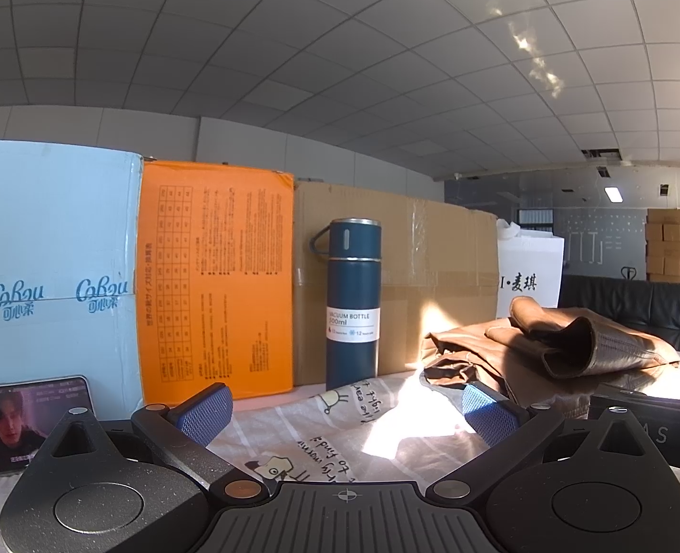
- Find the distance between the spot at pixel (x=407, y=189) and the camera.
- It's roughly 546 centimetres from the lens.
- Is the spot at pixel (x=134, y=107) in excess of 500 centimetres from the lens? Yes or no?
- No.
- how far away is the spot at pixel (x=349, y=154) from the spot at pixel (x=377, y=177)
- Around 57 centimetres, point to point.
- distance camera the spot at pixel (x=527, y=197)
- Looks like 547 centimetres.
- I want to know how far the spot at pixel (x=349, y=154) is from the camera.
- I'd estimate 477 centimetres.
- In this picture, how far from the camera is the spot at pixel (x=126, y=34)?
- I'd estimate 183 centimetres.
